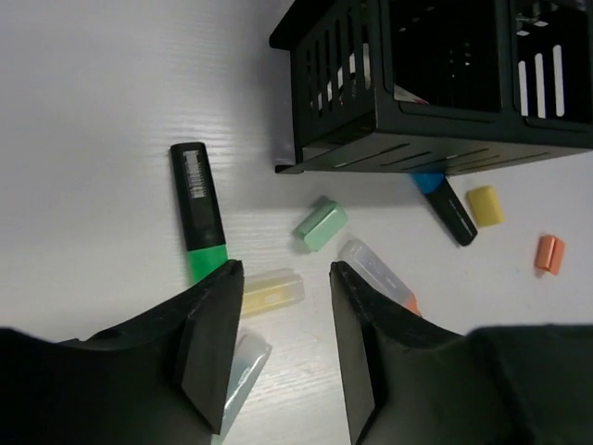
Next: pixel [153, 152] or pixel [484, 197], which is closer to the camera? Pixel [153, 152].
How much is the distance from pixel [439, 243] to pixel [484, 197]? Around 6.4cm.
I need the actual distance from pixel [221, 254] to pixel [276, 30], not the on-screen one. Around 16.7cm.
